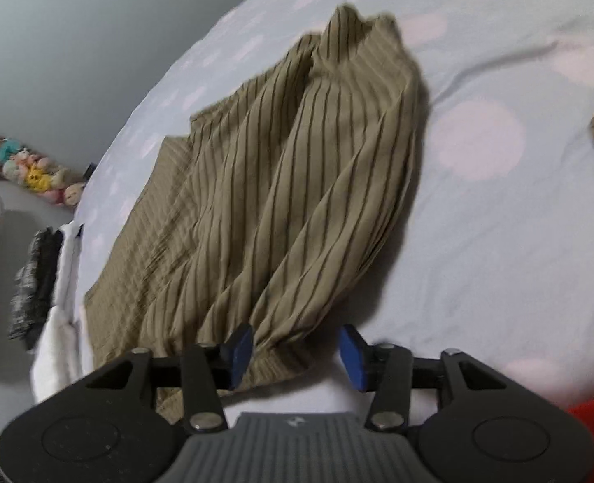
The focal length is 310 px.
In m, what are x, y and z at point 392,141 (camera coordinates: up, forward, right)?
(0.059, 0.169, 0.056)

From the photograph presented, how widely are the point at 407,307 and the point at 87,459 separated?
0.166 metres

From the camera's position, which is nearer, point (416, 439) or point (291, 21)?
point (416, 439)

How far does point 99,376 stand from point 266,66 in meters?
0.424

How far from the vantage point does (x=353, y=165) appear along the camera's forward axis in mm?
171

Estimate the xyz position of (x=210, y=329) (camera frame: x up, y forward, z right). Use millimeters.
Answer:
(-57, 189, -56)

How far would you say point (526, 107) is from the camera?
159 millimetres

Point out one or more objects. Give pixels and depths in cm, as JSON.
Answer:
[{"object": "garment", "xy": [286, 187], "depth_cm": 21.3}]

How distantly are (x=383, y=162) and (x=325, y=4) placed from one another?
39.3 centimetres

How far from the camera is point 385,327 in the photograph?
0.168m

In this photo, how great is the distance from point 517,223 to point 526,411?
0.134 metres

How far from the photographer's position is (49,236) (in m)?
0.648

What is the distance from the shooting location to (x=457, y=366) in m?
0.075

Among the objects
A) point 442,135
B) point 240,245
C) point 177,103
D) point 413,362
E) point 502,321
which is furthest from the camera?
point 177,103

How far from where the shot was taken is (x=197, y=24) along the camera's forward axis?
1348 mm

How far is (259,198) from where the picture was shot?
0.804ft

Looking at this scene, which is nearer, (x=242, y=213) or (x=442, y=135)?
(x=442, y=135)

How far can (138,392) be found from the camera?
0.061 metres
